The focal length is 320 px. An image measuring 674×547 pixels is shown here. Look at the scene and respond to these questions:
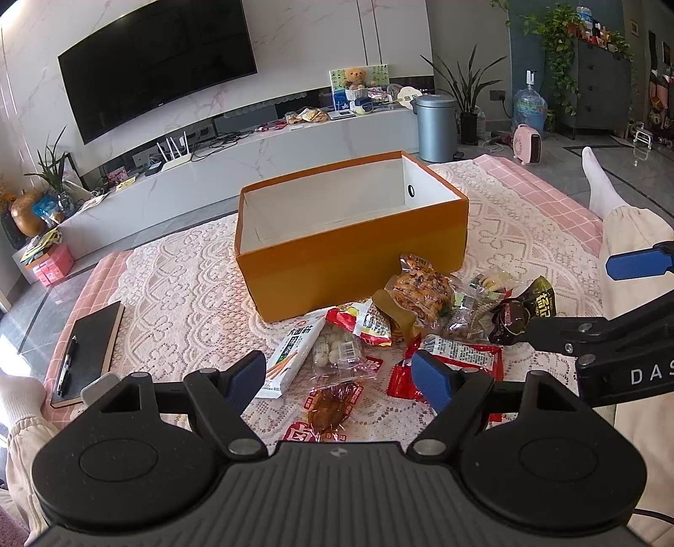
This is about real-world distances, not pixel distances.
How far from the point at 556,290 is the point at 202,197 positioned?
1801mm

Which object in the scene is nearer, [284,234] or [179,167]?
[284,234]

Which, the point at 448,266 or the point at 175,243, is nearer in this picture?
the point at 448,266

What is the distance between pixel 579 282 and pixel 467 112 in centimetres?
195.6

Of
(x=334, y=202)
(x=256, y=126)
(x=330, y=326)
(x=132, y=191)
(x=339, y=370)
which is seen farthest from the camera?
(x=256, y=126)

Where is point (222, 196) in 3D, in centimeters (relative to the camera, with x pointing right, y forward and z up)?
(-68.3, 172.5, 50.7)

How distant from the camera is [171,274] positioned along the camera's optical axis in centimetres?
53.9

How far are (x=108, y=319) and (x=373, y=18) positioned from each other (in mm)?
2085

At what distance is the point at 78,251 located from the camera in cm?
157.2

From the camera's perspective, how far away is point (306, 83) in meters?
1.658

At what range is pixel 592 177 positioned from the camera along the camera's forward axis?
507mm

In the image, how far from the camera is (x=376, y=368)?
0.321 meters

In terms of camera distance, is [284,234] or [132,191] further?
[132,191]

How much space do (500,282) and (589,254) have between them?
0.231m

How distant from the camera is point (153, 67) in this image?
1.237 metres

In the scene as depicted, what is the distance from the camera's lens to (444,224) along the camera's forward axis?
14.65 inches

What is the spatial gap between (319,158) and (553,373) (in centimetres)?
172.4

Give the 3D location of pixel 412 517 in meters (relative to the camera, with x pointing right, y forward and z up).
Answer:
(0.013, 0.043, -0.041)

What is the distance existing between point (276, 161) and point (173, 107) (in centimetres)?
76.0

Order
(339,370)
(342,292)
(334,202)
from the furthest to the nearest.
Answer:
(334,202) → (342,292) → (339,370)

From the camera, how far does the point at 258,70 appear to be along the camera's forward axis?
4.992ft

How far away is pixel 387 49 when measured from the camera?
5.269ft

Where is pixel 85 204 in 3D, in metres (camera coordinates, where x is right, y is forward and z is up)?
(-1.628, 1.504, 0.501)
